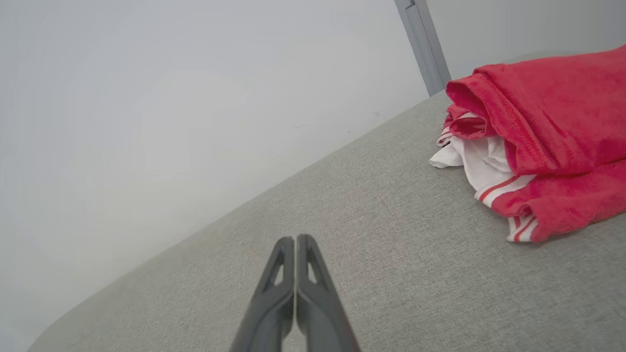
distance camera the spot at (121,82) ~54.4 centimeters
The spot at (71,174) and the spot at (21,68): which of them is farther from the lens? The spot at (71,174)
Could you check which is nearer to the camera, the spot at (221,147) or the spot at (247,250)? The spot at (247,250)
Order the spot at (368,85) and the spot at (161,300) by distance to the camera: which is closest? The spot at (161,300)
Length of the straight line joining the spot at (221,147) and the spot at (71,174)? ~32.6 centimeters
